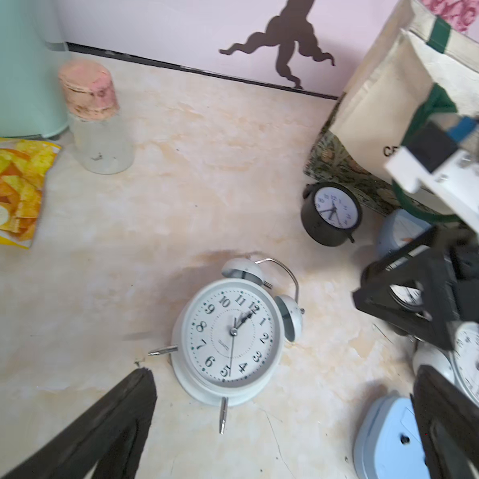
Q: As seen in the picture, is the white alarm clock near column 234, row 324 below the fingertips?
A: no
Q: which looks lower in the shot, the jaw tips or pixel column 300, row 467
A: pixel column 300, row 467
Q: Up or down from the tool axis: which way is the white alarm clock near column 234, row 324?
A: down
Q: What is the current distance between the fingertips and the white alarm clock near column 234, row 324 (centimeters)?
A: 18.5cm
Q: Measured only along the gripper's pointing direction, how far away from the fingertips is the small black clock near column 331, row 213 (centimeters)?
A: 30.6cm
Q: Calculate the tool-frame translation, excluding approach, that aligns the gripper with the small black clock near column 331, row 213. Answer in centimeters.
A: right 7.7cm; down 7.1cm
